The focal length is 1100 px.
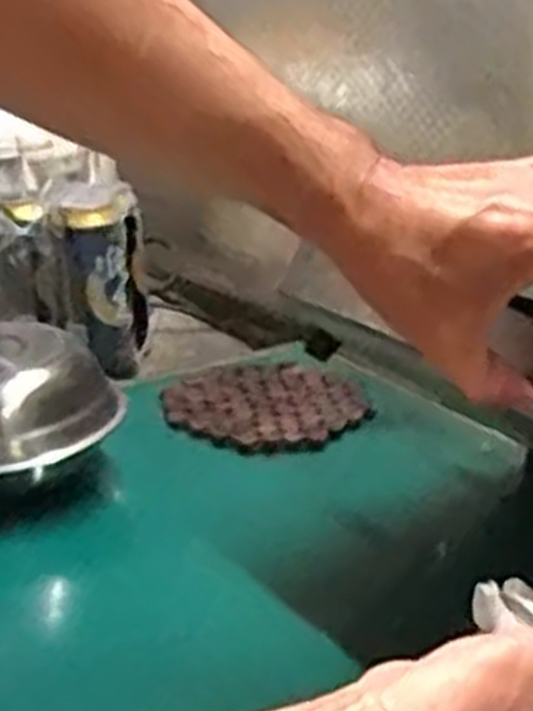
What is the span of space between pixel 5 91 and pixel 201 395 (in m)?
0.571

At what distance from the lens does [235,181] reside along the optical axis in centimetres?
48.4

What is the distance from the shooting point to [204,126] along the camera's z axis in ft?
1.548

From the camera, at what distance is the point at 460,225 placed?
1.576ft

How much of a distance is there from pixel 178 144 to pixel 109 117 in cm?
3.0

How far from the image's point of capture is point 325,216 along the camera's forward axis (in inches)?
19.26

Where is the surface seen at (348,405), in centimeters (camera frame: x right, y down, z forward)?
(7.5, 4.7, 99.4)

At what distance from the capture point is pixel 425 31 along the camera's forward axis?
99.9cm

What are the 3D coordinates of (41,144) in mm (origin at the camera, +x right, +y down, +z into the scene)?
(-225, -208, 1158)

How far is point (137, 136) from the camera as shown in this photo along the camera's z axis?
0.476m

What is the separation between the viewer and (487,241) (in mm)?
477

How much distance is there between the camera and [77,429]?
813 millimetres

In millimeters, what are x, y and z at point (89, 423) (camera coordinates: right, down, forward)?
(-130, 51, 818)

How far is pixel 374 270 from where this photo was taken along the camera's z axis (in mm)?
497
